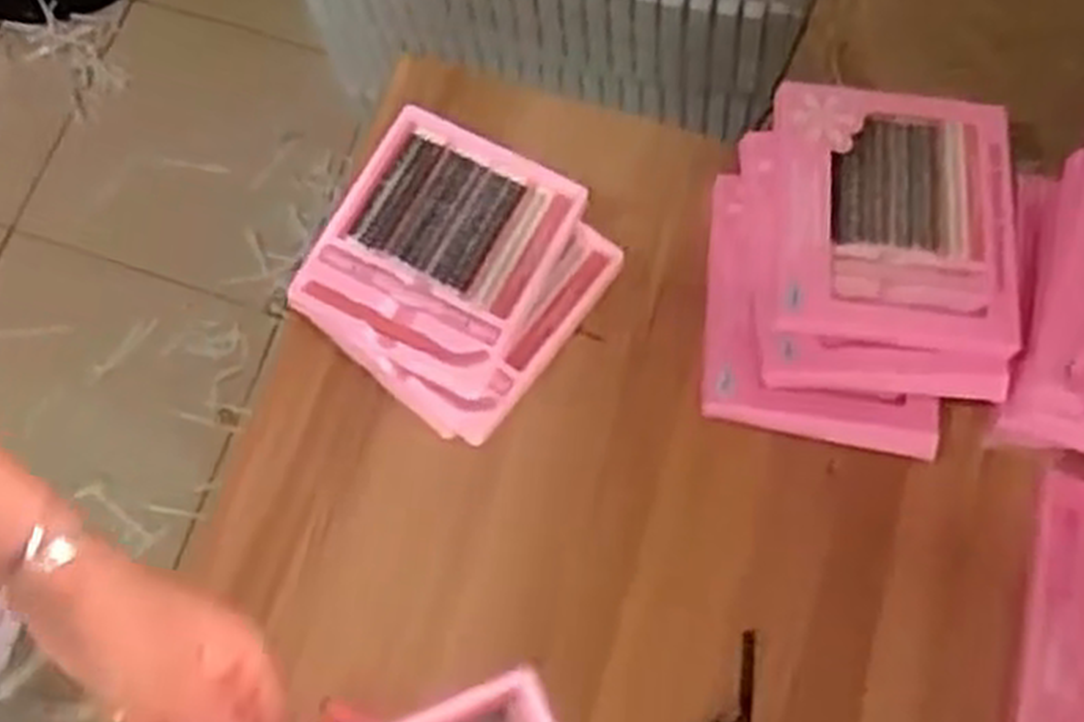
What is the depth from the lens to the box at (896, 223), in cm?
70.4
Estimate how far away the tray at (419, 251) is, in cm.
73.9
